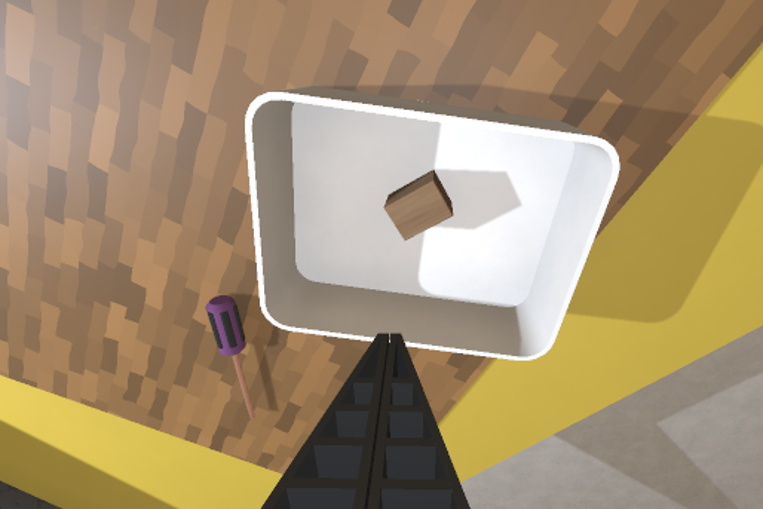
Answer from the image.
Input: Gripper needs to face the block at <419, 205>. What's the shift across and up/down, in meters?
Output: 0.009 to the right, 0.021 up
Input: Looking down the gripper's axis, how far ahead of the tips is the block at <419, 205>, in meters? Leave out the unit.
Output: 0.105
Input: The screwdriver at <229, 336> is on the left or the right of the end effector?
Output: left
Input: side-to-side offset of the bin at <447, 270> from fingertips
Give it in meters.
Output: 0.029 to the right
